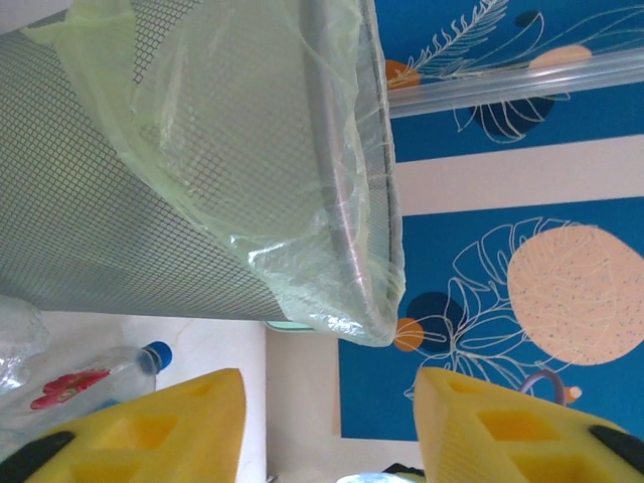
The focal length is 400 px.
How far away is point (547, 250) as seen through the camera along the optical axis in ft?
2.31

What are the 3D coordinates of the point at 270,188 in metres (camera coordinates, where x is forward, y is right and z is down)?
(0.152, -0.020, -0.020)

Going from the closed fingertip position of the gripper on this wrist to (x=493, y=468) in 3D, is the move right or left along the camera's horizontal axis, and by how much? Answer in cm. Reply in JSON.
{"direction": "right", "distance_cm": 2.2}

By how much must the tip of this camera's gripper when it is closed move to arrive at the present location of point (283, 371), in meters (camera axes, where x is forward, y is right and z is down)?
(0.690, -0.080, 0.225)

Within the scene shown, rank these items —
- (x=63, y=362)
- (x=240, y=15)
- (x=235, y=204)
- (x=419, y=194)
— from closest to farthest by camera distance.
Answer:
(x=240, y=15) → (x=235, y=204) → (x=63, y=362) → (x=419, y=194)

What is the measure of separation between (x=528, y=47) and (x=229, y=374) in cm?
78.0

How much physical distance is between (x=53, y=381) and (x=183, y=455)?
33.1 cm

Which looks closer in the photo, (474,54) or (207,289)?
(207,289)

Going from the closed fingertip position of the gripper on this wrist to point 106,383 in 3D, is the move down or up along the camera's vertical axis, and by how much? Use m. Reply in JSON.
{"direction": "down", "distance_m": 0.097}

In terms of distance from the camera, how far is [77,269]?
0.731 feet

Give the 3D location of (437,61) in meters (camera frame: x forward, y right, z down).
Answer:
(0.702, 0.204, -0.319)

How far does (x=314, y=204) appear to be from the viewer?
0.15 metres

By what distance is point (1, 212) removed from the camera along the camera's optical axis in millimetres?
215

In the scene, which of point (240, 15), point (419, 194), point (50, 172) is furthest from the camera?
point (419, 194)

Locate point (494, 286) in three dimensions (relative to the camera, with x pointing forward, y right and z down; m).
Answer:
(0.716, 0.312, 0.082)

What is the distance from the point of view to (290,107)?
0.14 metres

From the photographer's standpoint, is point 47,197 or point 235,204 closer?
point 235,204

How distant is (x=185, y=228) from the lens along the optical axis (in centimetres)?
18.1

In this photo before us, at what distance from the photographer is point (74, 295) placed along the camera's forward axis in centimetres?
25.1

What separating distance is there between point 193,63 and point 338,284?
4.06 inches

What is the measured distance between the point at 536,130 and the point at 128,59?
763 millimetres

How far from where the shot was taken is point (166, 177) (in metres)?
0.16

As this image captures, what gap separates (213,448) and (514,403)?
0.06 m

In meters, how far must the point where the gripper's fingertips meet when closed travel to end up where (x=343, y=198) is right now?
0.07

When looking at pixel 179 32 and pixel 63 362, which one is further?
pixel 63 362

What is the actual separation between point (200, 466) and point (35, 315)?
27.0cm

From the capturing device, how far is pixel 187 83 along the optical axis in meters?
0.15
